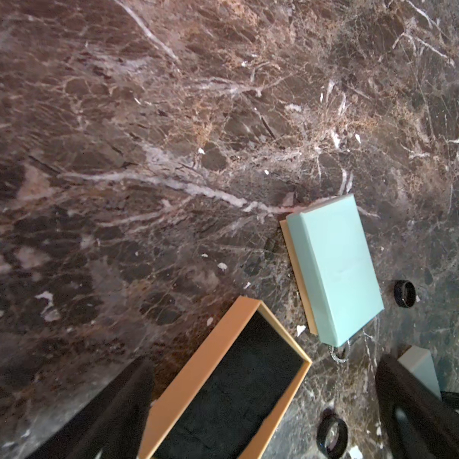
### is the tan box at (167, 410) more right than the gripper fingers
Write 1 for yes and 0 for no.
0

